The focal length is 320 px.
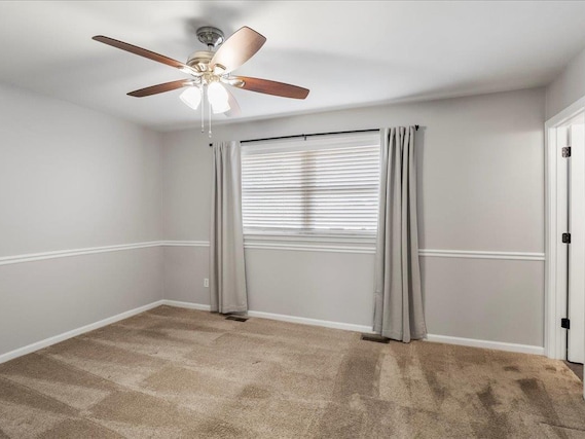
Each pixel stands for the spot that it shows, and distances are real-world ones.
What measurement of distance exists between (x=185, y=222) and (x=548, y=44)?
3.99m

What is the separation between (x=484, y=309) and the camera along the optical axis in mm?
2984

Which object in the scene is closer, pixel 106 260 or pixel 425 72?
pixel 425 72

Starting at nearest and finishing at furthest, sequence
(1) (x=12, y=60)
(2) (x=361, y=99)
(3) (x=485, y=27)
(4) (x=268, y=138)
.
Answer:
(3) (x=485, y=27), (1) (x=12, y=60), (2) (x=361, y=99), (4) (x=268, y=138)

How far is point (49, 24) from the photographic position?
1.86m

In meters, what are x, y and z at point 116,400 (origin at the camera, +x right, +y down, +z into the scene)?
(-1.19, 1.23, 2.13)

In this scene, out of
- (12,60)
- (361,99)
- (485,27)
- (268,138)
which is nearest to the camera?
(485,27)

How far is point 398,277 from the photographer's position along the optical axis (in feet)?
10.2

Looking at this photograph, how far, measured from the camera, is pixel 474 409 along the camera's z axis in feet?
6.67

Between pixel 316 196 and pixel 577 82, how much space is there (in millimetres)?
2327

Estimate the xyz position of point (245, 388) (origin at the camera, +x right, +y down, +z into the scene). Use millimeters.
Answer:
(-344, 1224, 2285)

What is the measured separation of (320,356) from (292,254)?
1231 mm

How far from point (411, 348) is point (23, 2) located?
3.73m

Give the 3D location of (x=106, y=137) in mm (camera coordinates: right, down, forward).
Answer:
(-2126, -939, 3586)

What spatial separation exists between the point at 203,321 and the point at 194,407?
5.47 ft

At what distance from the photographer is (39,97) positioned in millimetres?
2935

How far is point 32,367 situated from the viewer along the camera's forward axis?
257 centimetres

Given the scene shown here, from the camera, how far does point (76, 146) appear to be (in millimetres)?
3271

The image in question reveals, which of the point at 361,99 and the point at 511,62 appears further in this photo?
the point at 361,99

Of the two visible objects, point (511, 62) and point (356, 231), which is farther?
point (356, 231)

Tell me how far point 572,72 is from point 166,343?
4.06 m

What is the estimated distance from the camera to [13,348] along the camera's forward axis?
2727 mm

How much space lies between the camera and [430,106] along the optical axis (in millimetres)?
3129
